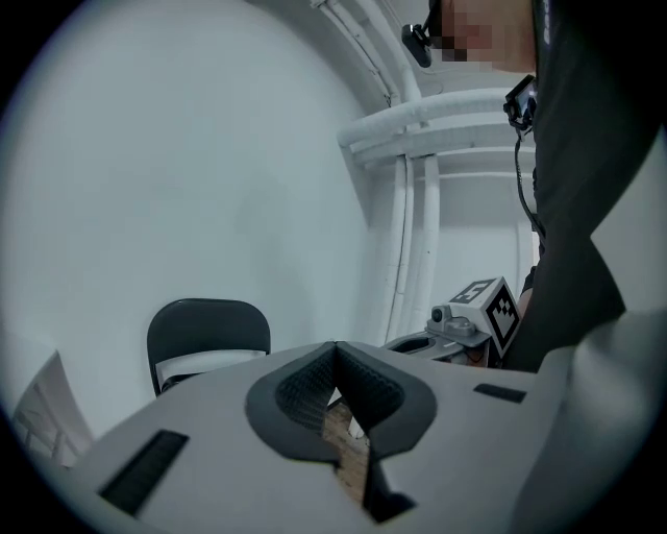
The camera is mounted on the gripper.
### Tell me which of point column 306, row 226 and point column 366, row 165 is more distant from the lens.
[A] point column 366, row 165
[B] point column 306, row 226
[A]

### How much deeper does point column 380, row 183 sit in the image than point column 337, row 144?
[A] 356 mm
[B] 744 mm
[A]

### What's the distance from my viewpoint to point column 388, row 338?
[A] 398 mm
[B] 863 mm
[B]

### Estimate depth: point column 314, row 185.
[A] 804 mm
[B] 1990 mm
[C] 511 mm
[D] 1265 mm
[A]

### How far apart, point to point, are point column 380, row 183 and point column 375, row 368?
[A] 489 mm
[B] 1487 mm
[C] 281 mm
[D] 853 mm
[B]

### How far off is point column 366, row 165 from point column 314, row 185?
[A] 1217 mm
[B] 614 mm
[B]

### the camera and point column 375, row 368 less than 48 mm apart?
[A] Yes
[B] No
[B]

